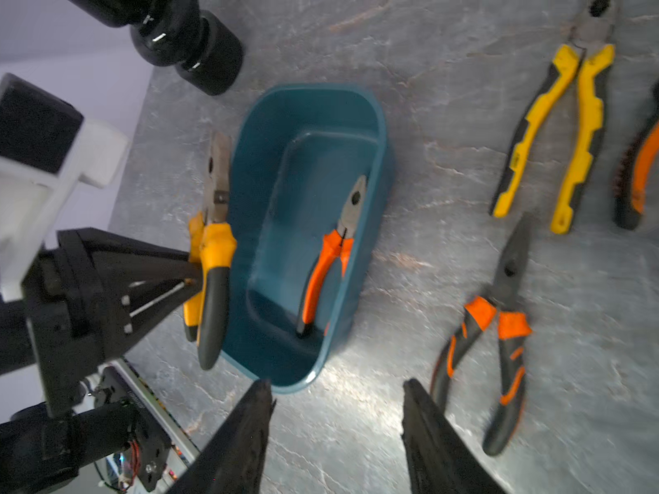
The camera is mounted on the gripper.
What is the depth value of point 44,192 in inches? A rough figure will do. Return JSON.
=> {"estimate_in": 5}
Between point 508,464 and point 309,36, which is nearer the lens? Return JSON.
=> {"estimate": "point 508,464"}
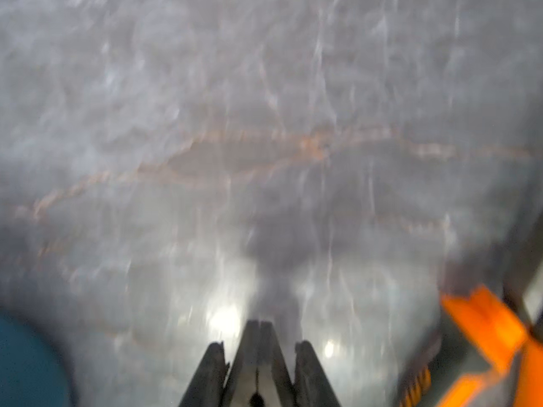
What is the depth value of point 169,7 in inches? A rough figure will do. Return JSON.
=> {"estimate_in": 4}
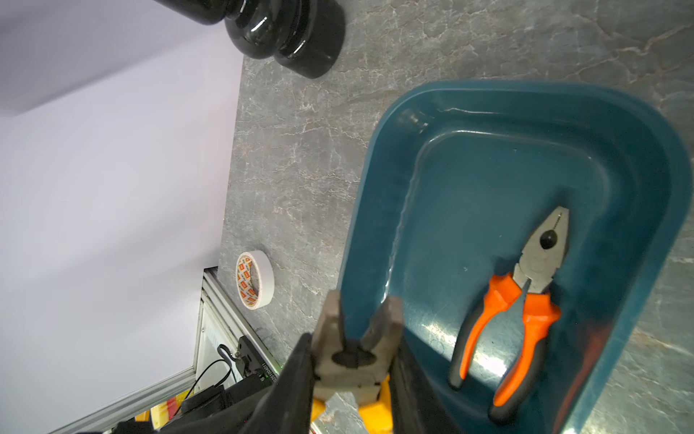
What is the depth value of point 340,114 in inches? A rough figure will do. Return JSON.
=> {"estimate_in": 12}
